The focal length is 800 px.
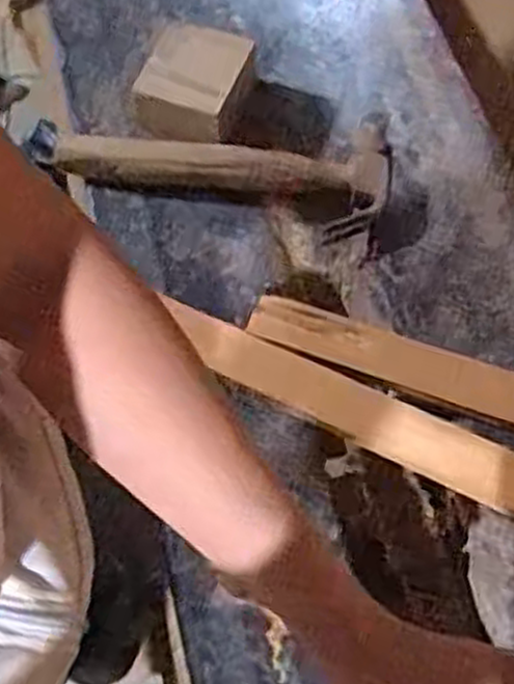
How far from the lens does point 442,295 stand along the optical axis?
0.696 metres

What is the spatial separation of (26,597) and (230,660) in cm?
24.7

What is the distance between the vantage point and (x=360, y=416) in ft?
2.052

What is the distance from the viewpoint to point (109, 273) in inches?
13.56

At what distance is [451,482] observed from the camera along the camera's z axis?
24.34 inches

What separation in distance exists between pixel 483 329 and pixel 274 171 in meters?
0.230

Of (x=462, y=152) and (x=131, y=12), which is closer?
(x=462, y=152)

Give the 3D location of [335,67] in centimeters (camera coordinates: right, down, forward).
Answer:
(8.1, -28.1, 79.7)

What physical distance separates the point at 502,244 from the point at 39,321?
1.585 feet

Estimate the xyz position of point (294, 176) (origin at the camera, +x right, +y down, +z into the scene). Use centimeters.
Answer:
(3.4, -15.0, 71.8)

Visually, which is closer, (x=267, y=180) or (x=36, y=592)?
(x=36, y=592)

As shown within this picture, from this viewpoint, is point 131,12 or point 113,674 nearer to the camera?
point 131,12

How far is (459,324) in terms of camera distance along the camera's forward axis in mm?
689

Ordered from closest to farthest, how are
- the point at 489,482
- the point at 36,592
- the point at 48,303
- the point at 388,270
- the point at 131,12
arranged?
the point at 48,303 < the point at 36,592 < the point at 489,482 < the point at 388,270 < the point at 131,12

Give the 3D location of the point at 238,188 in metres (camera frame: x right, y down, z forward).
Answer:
(-0.017, -0.141, 0.726)

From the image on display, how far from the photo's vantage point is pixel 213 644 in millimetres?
588

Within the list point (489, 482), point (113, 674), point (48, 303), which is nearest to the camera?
point (48, 303)

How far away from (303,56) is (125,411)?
1.846ft

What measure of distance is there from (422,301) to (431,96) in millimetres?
221

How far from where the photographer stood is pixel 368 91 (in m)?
0.777

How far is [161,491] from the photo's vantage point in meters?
0.370

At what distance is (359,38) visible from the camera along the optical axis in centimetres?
80.9

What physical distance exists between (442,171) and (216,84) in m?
0.225
